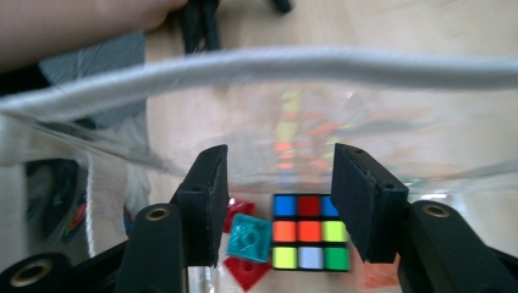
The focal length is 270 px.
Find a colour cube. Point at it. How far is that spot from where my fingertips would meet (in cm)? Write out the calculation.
Where the fingertips would meet: at (279, 162), depth ≈ 11.2 cm
Colour cube: at (309, 233), depth ≈ 19.2 cm
Forward = object depth - fingertip depth = 19.2 - 11.2 = 8.0 cm
Right of the fingertips ≈ 2.8 cm
Down from the fingertips ≈ 5.6 cm
Total distance = √(forward² + right² + down²) = √(8.0² + 2.8² + 5.6²) = 10.2 cm
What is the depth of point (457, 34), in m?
0.29
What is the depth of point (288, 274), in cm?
23.8
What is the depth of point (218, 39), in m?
0.26
